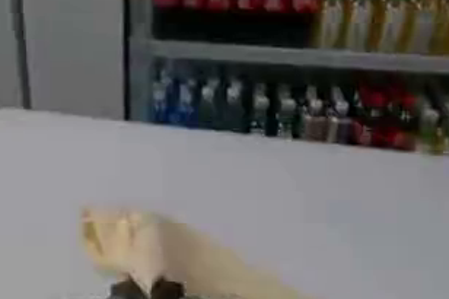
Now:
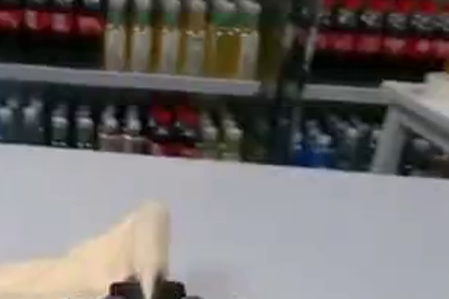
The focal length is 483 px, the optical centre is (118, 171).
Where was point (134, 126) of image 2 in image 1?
[342, 107]
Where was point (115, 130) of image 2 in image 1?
[321, 112]
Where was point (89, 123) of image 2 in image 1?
[292, 104]
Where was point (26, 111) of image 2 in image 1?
[229, 91]
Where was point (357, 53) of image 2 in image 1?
out of view
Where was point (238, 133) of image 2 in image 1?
out of view
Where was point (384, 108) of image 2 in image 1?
out of view
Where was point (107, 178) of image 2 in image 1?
[409, 183]
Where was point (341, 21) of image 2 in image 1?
out of view
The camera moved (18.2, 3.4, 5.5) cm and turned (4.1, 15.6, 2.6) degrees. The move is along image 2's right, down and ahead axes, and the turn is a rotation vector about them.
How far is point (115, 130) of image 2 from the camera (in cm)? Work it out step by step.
Same point in image 1: (321, 112)
Lens distortion: small
With the camera's turn undone = (321, 112) rotated by (-4.1, -15.6, -2.6) degrees = (176, 144)
Parallax in x = 176 − 115 = 61 px
Pixels from centre = 176 − 118 = 58 px
Depth = (focal length × move right − pixels from centre × move ahead) / parallax = (483 × 18.2 − 58 × 5.5) / 61 = (8790.6 − 319) / 61 = 8471.6 / 61 = 138.9 cm
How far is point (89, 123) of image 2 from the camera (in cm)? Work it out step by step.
Same point in image 1: (292, 104)
Lens distortion: small
With the camera's turn undone = (292, 104) rotated by (-4.1, -15.6, -2.6) degrees = (151, 137)
Parallax in x = 151 − 89 = 62 px
Pixels from centre = 151 − 118 = 33 px
Depth = (focal length × move right − pixels from centre × move ahead) / parallax = (483 × 18.2 − 33 × 5.5) / 62 = (8790.6 − 181.5) / 62 = 8609.1 / 62 = 138.9 cm
